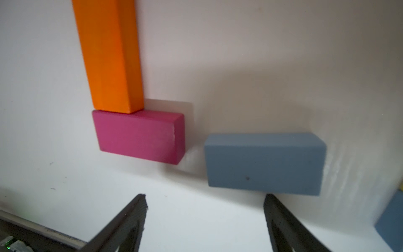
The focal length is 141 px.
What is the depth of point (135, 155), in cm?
9.7
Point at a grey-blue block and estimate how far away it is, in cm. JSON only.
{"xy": [263, 163], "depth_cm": 7.6}
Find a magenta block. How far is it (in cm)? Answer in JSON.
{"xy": [137, 136], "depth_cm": 9.2}
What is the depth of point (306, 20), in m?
0.067
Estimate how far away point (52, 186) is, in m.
0.147
